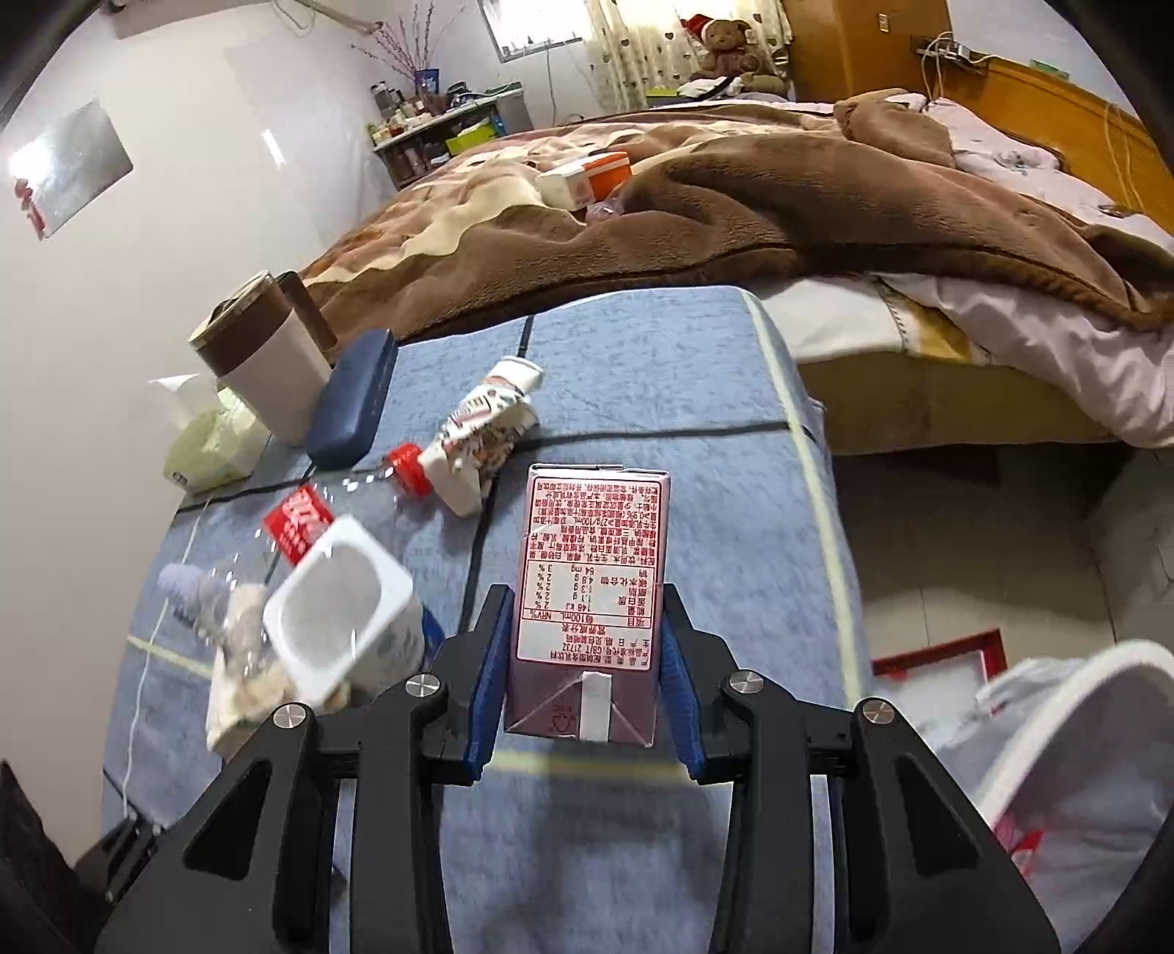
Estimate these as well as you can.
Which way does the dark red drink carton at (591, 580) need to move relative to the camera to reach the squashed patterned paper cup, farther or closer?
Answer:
farther
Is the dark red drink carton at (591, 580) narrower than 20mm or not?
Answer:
no
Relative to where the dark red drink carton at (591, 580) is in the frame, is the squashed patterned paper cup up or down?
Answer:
up
